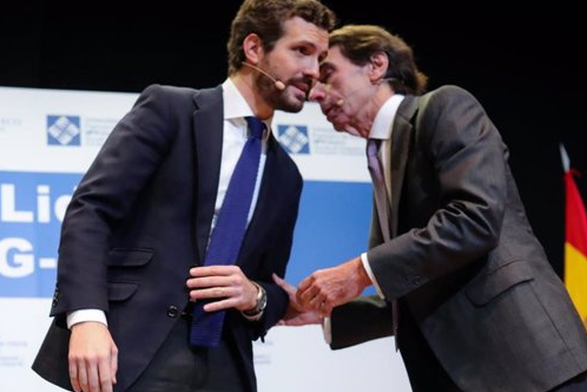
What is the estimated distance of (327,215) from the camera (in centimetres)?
476

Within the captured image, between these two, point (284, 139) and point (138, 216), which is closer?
point (138, 216)

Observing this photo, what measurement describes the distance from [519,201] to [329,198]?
2.14 metres

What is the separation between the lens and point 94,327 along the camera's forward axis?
2.27 metres

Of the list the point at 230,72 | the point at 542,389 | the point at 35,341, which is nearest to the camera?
the point at 542,389

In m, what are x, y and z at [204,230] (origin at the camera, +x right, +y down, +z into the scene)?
(-0.23, 0.09, 2.52)

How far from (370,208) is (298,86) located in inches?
79.1

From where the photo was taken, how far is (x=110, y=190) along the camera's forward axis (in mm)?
2435

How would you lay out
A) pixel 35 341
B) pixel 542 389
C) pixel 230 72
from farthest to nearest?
pixel 35 341, pixel 230 72, pixel 542 389

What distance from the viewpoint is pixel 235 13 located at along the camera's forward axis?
5.39 meters

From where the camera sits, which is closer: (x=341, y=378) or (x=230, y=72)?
(x=230, y=72)

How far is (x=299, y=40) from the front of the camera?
2.93 m

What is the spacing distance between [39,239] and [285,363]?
124 centimetres

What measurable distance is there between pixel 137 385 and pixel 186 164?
577 millimetres

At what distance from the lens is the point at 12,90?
4.52 m

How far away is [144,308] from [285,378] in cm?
220

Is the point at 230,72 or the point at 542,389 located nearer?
the point at 542,389

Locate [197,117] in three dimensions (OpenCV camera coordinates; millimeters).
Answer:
(-252, -206, 2616)

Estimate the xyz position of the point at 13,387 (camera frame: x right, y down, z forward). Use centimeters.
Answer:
(-118, 81, 420)

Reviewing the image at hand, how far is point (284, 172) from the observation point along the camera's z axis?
110 inches

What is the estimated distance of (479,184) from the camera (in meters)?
2.43

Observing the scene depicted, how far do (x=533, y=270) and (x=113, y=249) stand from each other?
1.06 metres

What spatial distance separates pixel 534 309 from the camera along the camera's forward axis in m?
2.44
